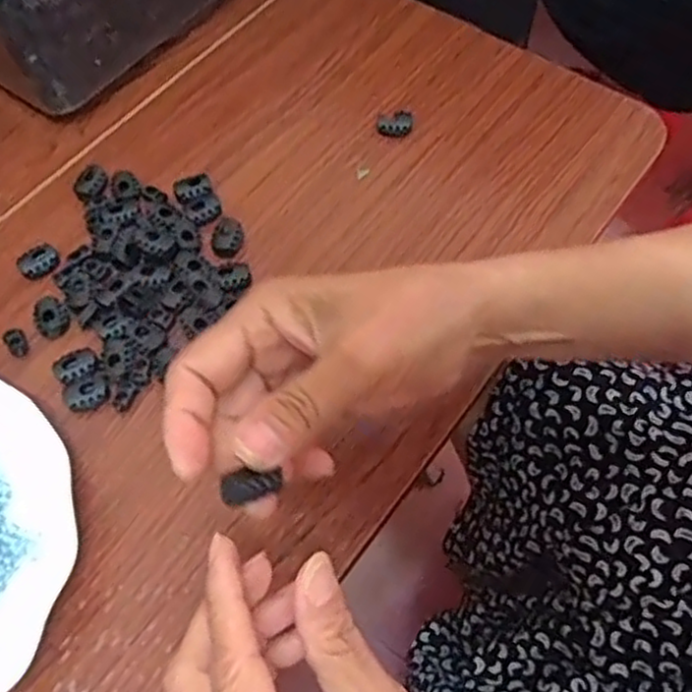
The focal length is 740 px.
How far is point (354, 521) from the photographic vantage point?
1.147 ft

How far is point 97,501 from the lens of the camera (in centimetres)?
35.7

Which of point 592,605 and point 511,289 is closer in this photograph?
point 511,289

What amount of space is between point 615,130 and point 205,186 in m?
0.252

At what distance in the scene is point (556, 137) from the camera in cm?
45.3

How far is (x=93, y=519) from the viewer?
35.3 centimetres

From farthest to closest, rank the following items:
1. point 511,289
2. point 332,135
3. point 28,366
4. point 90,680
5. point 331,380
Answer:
point 332,135 > point 28,366 > point 90,680 > point 511,289 > point 331,380

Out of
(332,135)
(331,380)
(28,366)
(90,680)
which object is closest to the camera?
(331,380)

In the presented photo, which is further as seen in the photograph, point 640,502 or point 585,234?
point 640,502

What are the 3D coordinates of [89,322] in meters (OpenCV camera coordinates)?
(-0.137, -0.012, 0.395)

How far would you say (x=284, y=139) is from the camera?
1.533 ft

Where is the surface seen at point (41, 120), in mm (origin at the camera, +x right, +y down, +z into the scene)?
(-195, -145, 474)

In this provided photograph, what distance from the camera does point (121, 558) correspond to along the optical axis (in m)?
0.346

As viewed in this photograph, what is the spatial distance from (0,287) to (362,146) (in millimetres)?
229

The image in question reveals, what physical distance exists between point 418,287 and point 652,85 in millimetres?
532

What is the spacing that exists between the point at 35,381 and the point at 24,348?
22 millimetres

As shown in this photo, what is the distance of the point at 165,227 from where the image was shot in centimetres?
41.9

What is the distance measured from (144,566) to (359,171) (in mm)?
256

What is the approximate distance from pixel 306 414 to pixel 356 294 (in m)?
0.049

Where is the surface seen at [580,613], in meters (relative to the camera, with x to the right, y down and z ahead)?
(0.152, 0.174, 0.480)

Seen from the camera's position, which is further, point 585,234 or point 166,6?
point 166,6

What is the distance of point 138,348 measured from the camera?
38.7cm

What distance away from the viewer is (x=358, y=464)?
35.3cm
